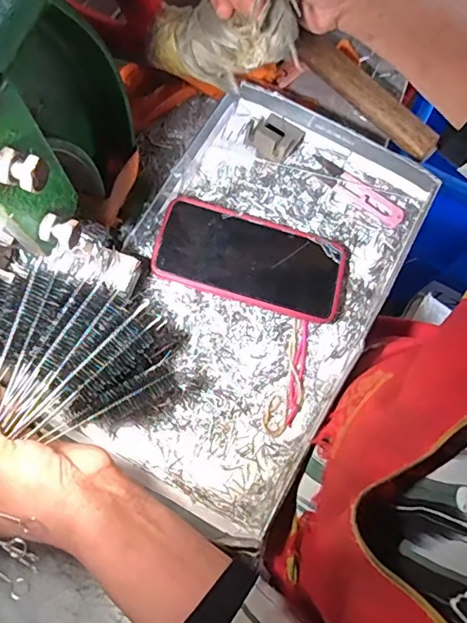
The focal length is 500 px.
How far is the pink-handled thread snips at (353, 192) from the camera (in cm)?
46.8
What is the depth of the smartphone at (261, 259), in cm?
42.8
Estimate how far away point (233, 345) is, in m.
0.407
